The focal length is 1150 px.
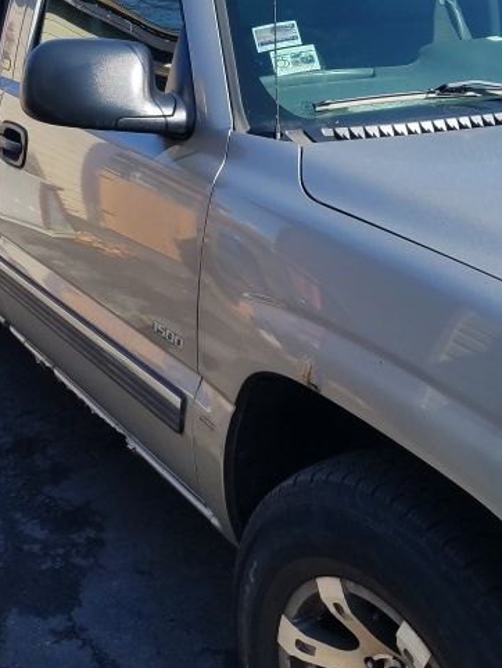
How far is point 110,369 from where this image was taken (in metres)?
3.11

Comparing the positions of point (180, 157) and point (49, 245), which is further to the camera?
point (49, 245)

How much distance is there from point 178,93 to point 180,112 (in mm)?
120

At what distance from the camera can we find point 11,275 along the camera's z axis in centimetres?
372

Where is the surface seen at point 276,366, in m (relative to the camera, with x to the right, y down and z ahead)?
(0.05, 0.06, 2.27)

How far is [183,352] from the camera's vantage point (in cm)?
268

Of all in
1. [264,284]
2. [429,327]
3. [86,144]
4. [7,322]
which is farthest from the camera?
[7,322]

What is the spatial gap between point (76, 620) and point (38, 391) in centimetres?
169

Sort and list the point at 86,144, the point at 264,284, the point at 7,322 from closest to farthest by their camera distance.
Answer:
the point at 264,284, the point at 86,144, the point at 7,322

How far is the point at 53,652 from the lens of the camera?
321 centimetres

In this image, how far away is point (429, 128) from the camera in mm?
2415

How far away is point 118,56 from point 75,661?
5.39 feet

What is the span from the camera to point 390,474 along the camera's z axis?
2073mm

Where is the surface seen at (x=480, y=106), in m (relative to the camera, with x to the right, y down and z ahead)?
(0.51, -0.51, 2.53)

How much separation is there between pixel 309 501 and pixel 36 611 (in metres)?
1.47

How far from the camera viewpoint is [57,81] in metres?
2.49

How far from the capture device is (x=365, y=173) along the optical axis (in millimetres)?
2194

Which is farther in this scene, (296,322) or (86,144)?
(86,144)

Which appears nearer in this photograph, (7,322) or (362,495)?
(362,495)

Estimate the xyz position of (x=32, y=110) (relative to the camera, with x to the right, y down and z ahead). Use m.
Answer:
(-0.50, -0.51, 2.58)

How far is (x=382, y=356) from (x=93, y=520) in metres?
2.11

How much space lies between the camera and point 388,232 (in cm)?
202

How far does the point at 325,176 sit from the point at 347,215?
5.9 inches
